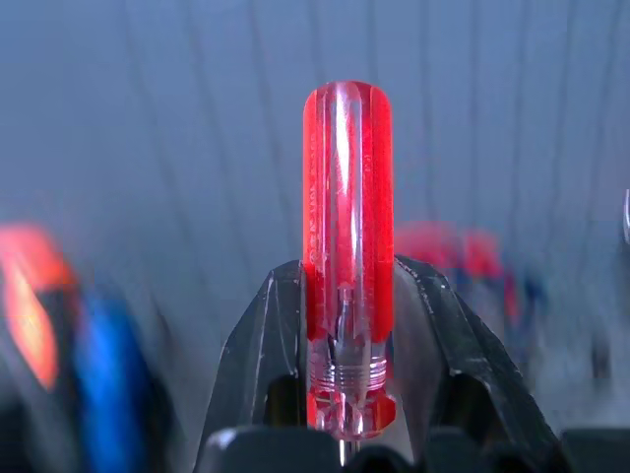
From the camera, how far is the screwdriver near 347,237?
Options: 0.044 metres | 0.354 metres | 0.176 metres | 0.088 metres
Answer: 0.088 metres
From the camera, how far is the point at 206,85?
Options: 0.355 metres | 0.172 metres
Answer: 0.172 metres
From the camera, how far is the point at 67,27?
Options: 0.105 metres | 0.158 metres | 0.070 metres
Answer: 0.158 metres
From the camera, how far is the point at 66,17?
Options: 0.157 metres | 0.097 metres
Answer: 0.157 metres
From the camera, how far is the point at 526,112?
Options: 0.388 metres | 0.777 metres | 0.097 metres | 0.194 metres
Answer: 0.194 metres
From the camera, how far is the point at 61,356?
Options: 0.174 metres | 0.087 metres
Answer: 0.174 metres
